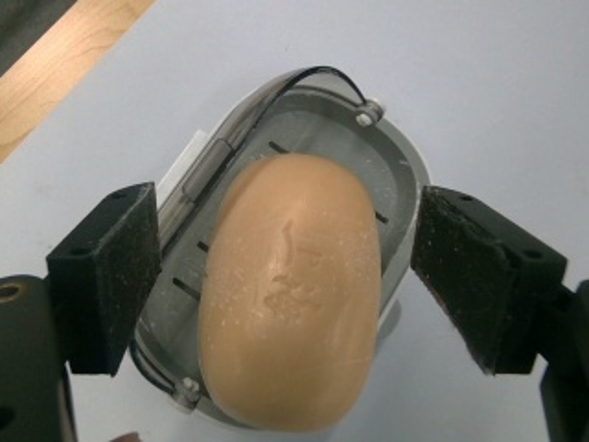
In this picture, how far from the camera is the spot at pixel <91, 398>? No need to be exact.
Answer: 17 centimetres
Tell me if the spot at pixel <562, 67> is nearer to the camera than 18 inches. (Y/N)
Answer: Y
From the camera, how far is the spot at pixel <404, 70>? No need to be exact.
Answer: 21 centimetres
